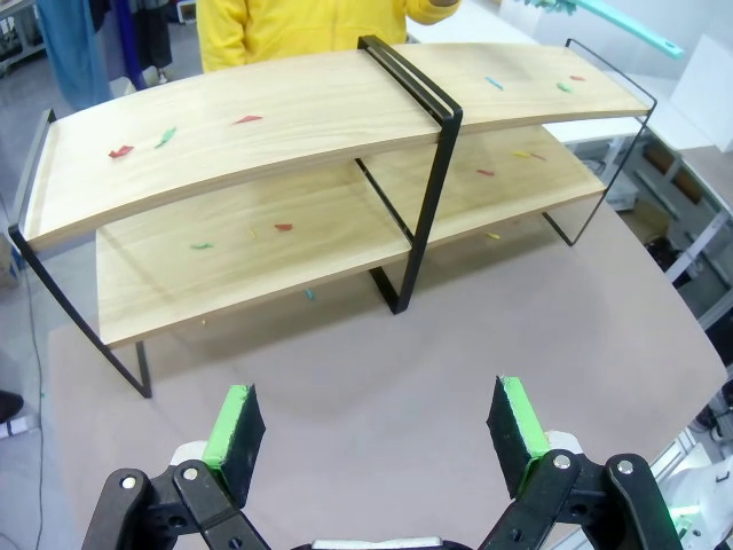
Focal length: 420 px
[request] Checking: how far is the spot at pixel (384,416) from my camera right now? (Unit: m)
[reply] About 0.559m from the camera.
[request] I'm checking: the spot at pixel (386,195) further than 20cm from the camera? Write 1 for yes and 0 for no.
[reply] 1
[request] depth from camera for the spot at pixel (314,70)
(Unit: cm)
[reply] Roughly 42.5cm.
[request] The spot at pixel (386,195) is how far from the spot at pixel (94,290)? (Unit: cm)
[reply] My estimate is 153.3cm.
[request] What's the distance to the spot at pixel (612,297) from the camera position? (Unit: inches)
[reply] 28.0in.
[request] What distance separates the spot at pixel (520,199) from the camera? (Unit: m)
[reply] Depth: 0.597m.
